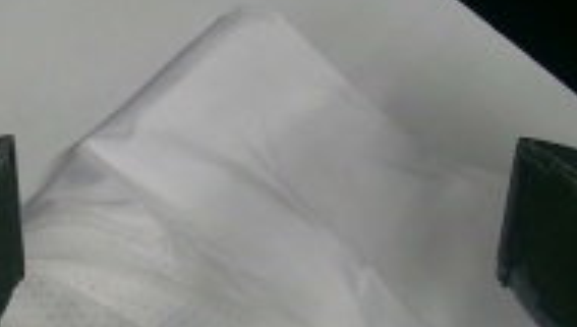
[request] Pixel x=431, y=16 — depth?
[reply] around 404 mm
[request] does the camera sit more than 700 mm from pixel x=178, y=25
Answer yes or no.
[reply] no
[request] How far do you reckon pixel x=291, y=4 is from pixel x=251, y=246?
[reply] around 155 mm
